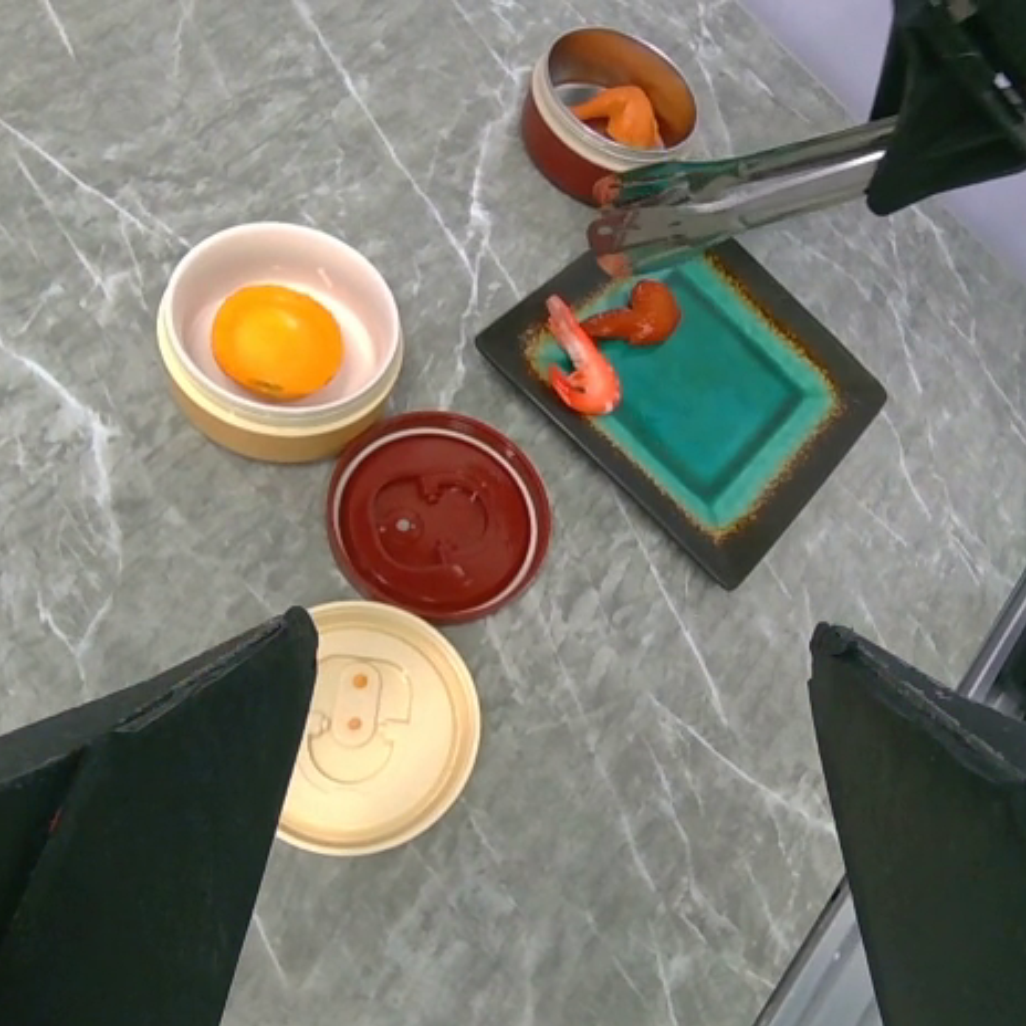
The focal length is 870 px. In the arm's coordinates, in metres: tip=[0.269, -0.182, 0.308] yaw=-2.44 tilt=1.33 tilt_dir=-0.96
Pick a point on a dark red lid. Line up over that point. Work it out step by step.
Dark red lid: pixel (436, 507)
Spot straight below the gripper: (374, 821)
Offset right in the image: about 0.014 m
Offset up in the image: about 0.164 m
Image right, in the arm's axes = (cos(yaw), sin(yaw)) = (cos(-2.44), sin(-2.44)) = (-0.764, -0.645)
Image up, in the arm's axes = (-sin(yaw), cos(yaw)) = (0.645, -0.764)
Move = offset right * image right + offset up * image up = 0.014 * (-0.764, -0.645) + 0.164 * (0.645, -0.764) = (0.095, -0.134) m
New position = tip + move = (0.269, -0.182) + (0.095, -0.134) = (0.364, -0.316) m
Length of the move = sqrt(0.095^2 + (-0.134)^2) = 0.164 m
Lined up to begin with (within 0.02 m)? 0.164 >= 0.02, so no
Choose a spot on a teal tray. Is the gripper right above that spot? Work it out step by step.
Teal tray: pixel (746, 407)
Spot straight below the gripper: (374, 821)
Offset right in the image: about 0.204 m
Offset up in the image: about 0.266 m
Image right, in the arm's axes = (cos(yaw), sin(yaw)) = (cos(-2.44), sin(-2.44)) = (-0.764, -0.645)
Image up, in the arm's axes = (-sin(yaw), cos(yaw)) = (0.645, -0.764)
Move = offset right * image right + offset up * image up = 0.204 * (-0.764, -0.645) + 0.266 * (0.645, -0.764) = (0.016, -0.335) m
New position = tip + move = (0.269, -0.182) + (0.016, -0.335) = (0.285, -0.517) m
Length of the move = sqrt(0.016^2 + (-0.335)^2) = 0.335 m
Lined up (within 0.02 m)? 0.335 >= 0.02, so no
